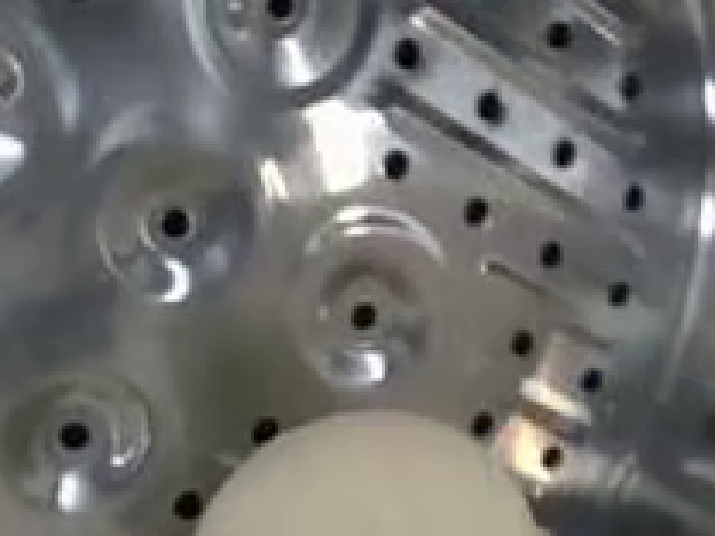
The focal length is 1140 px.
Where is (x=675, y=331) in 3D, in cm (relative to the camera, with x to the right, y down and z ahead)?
(8.1, 1.7, 29.2)

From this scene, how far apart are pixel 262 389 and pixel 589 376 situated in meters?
0.087

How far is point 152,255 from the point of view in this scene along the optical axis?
0.244 m

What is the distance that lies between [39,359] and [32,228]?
0.028m

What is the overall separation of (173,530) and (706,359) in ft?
0.451

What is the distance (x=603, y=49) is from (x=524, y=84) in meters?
0.022

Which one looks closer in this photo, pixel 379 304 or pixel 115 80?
pixel 115 80

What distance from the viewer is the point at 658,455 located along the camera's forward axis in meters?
0.291

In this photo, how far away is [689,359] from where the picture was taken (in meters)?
0.288

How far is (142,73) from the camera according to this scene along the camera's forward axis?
237 mm

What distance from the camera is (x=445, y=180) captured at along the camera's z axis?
10.49 inches

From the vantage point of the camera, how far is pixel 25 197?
232 mm

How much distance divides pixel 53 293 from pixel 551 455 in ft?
0.437

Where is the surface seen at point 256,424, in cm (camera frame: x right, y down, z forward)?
(-2.4, 3.6, 25.9)

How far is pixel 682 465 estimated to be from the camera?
0.938 ft

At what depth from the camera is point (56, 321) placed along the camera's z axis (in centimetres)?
23.9

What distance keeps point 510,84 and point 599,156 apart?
1.19 inches

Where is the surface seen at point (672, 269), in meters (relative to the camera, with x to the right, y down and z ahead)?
(0.079, 0.001, 0.290)

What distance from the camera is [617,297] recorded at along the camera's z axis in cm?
29.2
